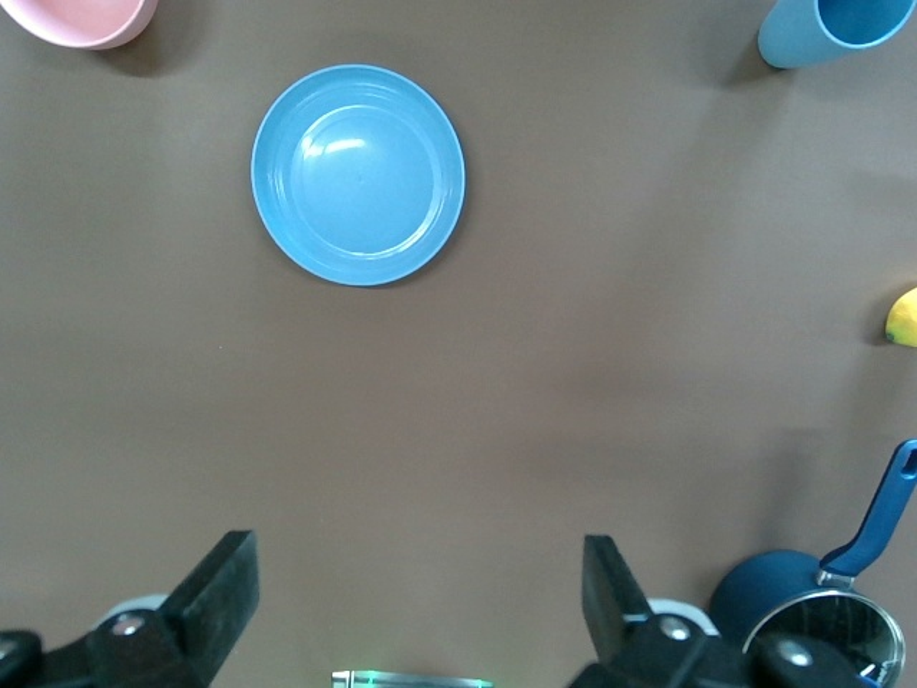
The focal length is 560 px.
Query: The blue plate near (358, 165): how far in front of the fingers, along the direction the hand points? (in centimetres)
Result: Something like 39.3 cm.
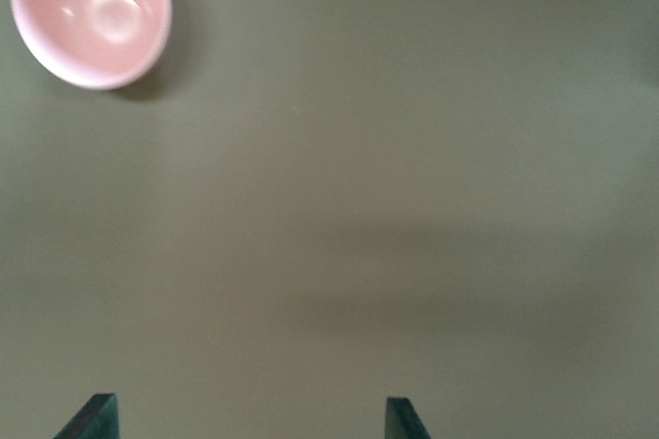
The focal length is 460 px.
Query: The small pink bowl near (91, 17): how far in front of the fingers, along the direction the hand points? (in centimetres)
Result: Something like 30.2 cm.
